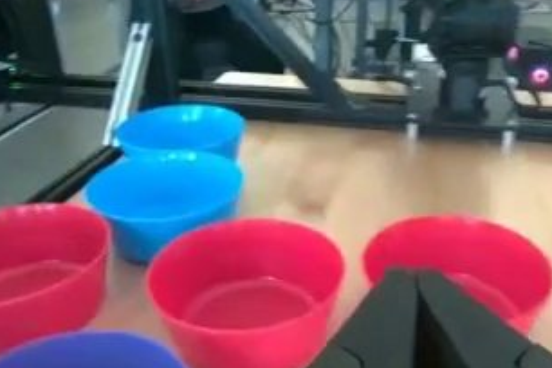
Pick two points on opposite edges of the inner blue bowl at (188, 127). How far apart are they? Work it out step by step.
Real size ≈ 10.3 cm
Opposite edges: (116, 131), (242, 131)
Size in the image = 242 - 116 = 126 px
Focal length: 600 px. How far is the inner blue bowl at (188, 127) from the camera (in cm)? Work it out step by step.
Distance = focal length × real size / size in the image = 600 × 10.3 / 126 = 49.0 cm
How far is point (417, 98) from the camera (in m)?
0.592
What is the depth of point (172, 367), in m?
0.265
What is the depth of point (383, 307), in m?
0.089
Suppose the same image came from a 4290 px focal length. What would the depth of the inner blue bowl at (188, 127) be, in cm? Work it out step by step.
Distance = focal length × real size / size in the image = 4290 × 10.3 / 126 = 350.7 cm
